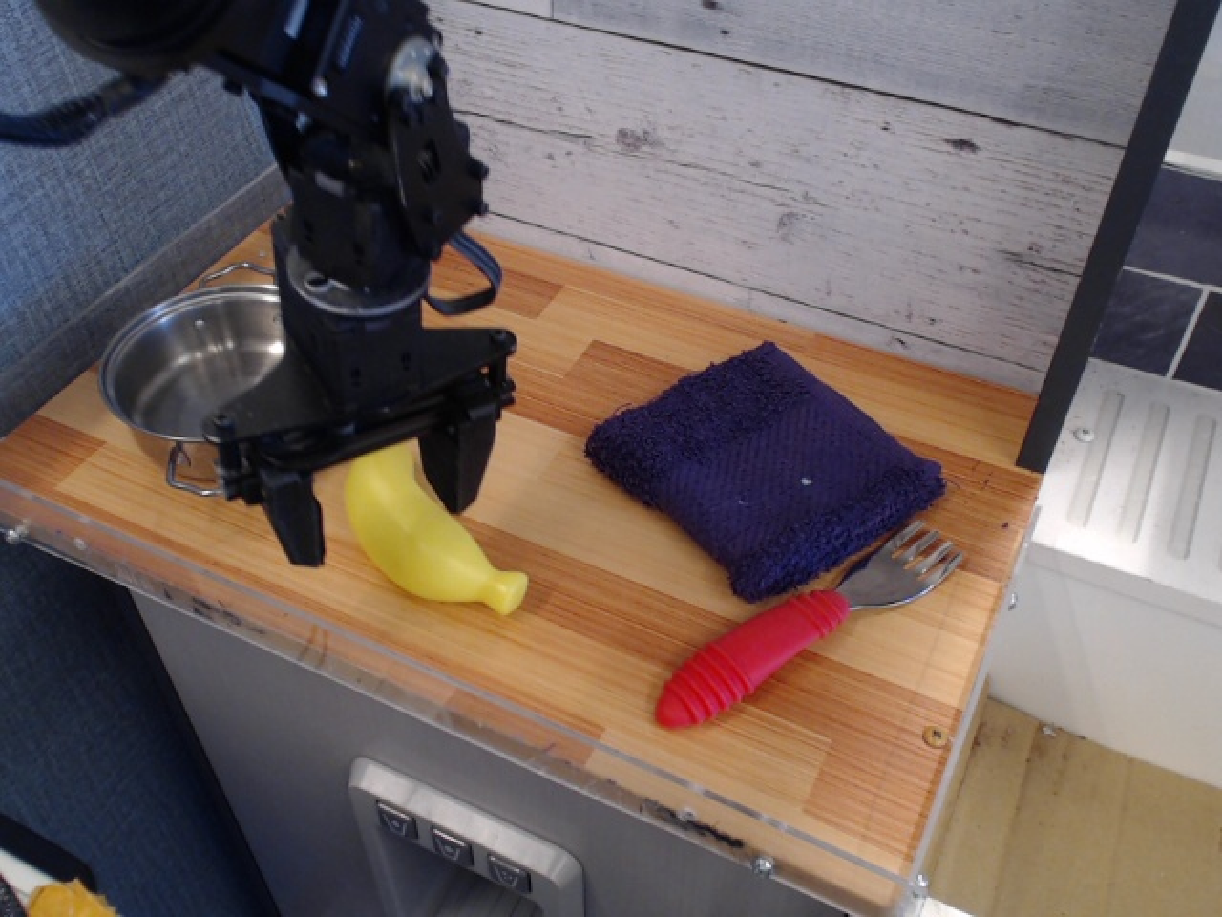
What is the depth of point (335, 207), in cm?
30.3
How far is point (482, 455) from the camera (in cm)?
39.6
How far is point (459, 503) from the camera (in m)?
0.410
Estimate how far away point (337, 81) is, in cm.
25.1
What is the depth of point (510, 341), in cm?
38.1
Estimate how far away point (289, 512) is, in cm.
36.2
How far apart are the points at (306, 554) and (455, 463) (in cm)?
5.8
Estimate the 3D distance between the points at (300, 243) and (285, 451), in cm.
7.0
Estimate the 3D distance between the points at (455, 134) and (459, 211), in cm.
2.6
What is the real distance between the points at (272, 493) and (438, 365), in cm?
6.5
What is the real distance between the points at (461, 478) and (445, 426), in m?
0.019
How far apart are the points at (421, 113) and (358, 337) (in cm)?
7.5
